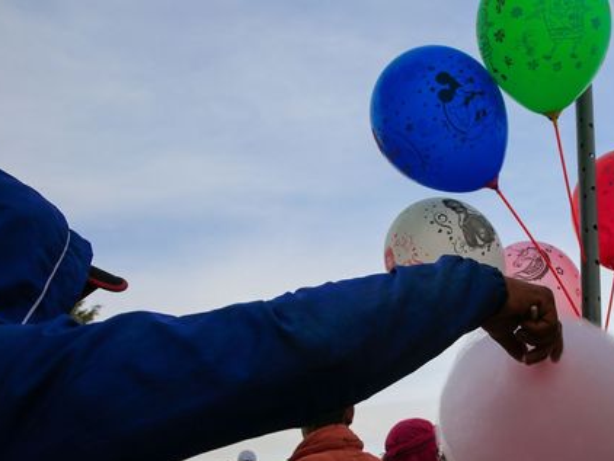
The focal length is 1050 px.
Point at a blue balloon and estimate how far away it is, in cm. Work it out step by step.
Position in the image: (440, 119)
Edges: (397, 57), (486, 185)
Apparent span = √((486 − 397)² + (185 − 57)²) = 156 px
True span ≈ 31.1 cm
Distance from the camera = focal length × true span / apparent span = 1050 × 31.1 / 156 = 209.3 cm
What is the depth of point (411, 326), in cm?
108.1
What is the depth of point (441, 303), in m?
1.104
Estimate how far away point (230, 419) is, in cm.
103.8
